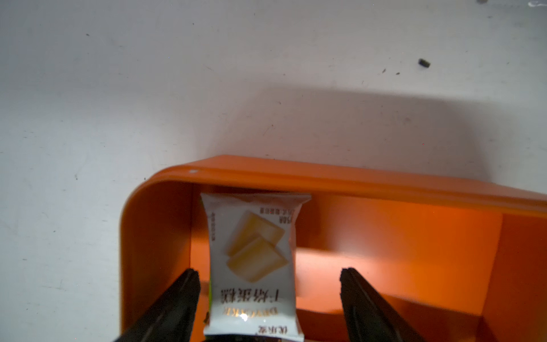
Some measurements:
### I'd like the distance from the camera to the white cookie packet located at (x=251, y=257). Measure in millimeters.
90 millimeters

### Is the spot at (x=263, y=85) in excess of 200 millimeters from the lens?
no

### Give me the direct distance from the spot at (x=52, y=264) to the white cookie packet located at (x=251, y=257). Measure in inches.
6.5 inches

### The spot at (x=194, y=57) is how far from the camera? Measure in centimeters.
11.4 centimeters

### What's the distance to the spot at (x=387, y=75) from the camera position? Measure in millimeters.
106 millimeters

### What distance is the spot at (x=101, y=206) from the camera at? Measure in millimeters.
132 millimeters

